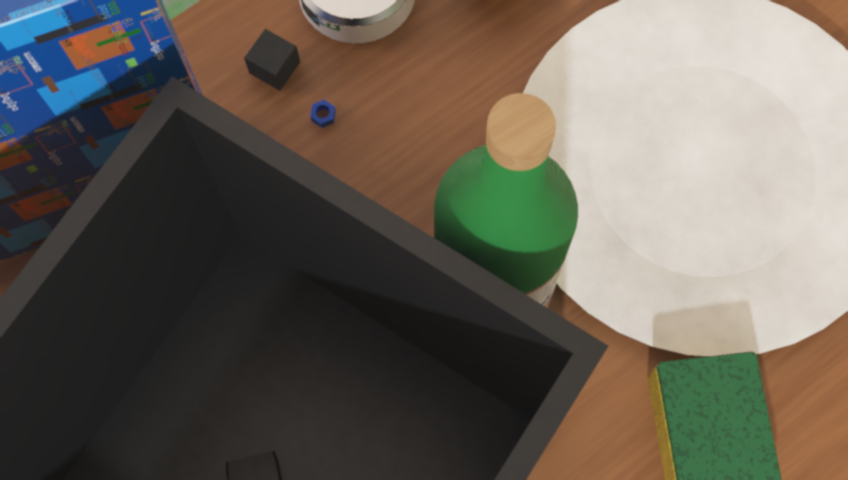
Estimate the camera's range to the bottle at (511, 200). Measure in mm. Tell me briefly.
About 581 mm from the camera.

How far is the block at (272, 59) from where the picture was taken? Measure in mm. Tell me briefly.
I'd estimate 844 mm.

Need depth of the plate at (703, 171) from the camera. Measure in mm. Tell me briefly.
Estimated at 842 mm.

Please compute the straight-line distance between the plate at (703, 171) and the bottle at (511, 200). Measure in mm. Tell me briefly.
The distance is about 303 mm.

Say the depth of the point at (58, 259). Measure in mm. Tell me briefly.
About 600 mm.

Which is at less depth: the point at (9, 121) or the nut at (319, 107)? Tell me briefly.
Closer: the point at (9, 121)

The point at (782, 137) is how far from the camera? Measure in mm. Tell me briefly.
Looks like 849 mm.

